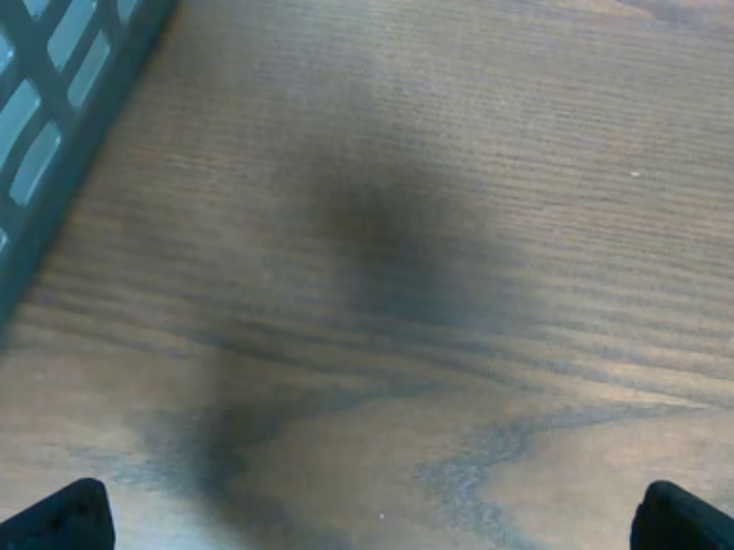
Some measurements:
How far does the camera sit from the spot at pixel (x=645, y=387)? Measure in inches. 9.3
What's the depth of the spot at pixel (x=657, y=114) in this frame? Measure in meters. 0.273
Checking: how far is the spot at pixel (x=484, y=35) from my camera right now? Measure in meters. 0.277
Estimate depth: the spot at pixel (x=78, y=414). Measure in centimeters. 21.0
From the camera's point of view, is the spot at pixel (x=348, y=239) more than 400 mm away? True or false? False
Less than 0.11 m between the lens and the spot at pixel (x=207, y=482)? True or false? False
